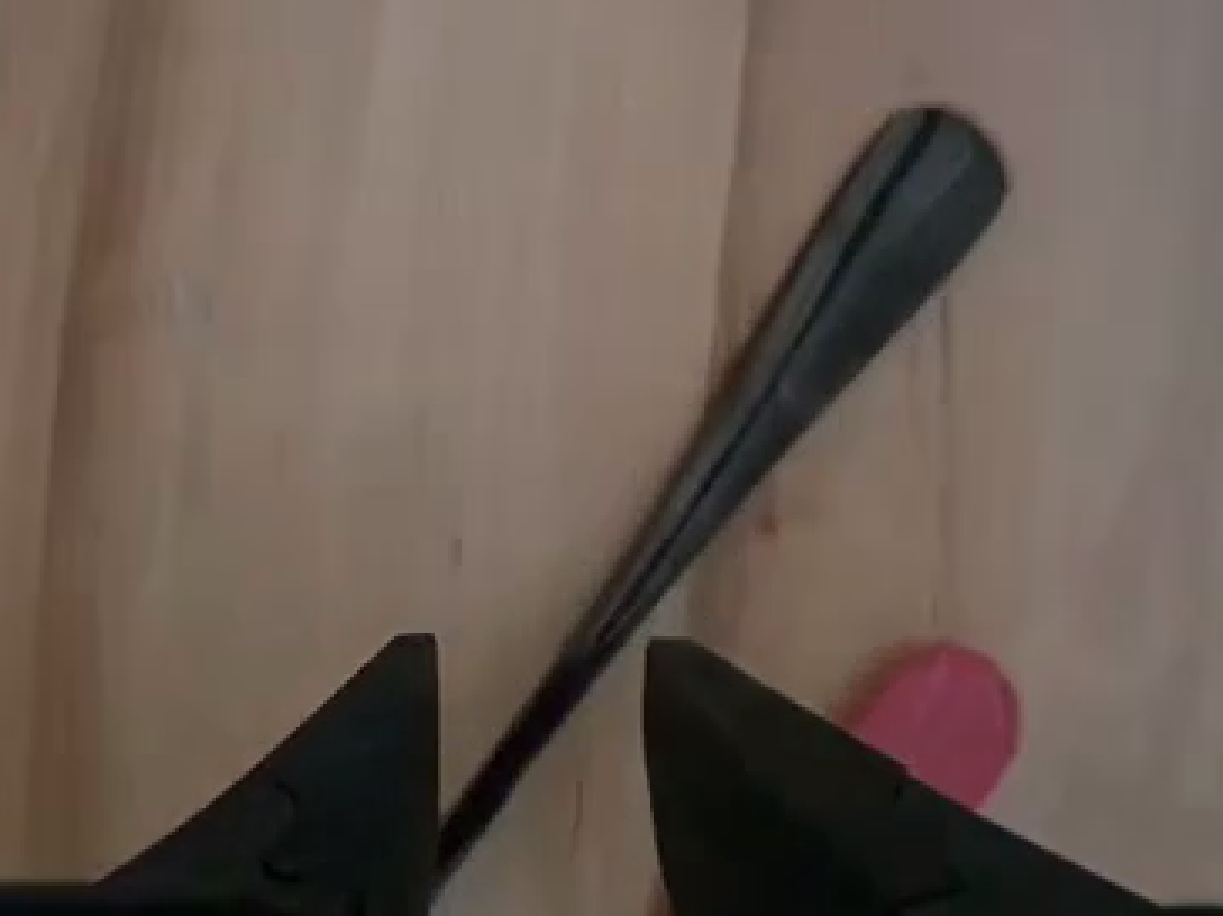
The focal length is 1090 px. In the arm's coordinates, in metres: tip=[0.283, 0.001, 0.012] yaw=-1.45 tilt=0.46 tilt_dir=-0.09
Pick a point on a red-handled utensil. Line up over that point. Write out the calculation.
Red-handled utensil: at (918, 718)
Where the gripper would land: (530, 683)
Offset right in the image ≈ 0.050 m
Offset up in the image ≈ -0.005 m
Image right, in the arm's axes = (cos(yaw), sin(yaw)) = (cos(-1.45), sin(-1.45)) = (0.121, -0.993)
Image up, in the arm's axes = (-sin(yaw), cos(yaw)) = (0.993, 0.121)
Move = offset right · image right + offset up · image up = 0.050 · (0.121, -0.993) + (-0.005) · (0.993, 0.121) = (0.001, -0.050) m
Target = tip + move = (0.283, 0.001) + (0.001, -0.050) = (0.284, -0.049) m
Length of the move = √(0.001² + (-0.050)²) = 0.050 m
Lined up before moving (within 0.02 m)? 0.050 ≥ 0.02, so no
